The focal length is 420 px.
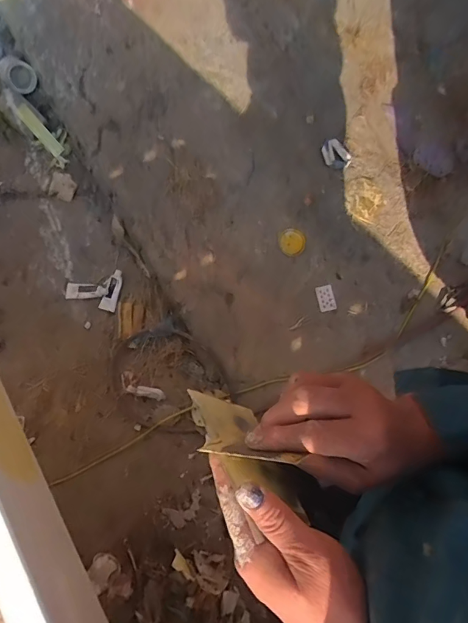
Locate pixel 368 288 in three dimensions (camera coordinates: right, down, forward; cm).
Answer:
(45.2, -7.7, 140.8)

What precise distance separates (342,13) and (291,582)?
1.866 m

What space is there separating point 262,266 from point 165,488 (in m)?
0.794

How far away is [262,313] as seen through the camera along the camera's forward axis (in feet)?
4.585

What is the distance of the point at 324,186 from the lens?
4.798 feet

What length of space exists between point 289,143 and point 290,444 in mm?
1346

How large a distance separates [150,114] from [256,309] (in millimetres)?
763

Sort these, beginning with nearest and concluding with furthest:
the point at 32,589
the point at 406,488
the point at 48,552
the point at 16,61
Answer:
1. the point at 406,488
2. the point at 32,589
3. the point at 48,552
4. the point at 16,61

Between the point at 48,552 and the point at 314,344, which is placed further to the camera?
the point at 314,344

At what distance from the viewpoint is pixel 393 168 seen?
148.2 centimetres

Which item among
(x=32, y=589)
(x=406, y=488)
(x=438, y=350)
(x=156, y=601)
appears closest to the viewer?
(x=406, y=488)

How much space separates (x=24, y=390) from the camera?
1.431 meters

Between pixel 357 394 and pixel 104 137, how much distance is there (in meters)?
1.377

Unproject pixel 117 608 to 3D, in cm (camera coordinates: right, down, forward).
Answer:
(-35.2, 90.1, 124.9)

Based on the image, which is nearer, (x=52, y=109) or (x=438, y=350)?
(x=438, y=350)

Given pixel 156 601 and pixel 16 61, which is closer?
pixel 156 601

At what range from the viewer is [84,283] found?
1.523 metres

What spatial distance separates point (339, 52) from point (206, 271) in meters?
0.974

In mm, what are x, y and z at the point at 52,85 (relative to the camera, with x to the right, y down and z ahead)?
(-627, -779, 1460)

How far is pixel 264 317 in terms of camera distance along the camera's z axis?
139.7 centimetres

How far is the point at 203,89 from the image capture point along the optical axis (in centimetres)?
146.9

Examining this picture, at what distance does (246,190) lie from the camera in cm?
144.3

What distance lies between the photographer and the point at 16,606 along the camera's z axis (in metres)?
0.392
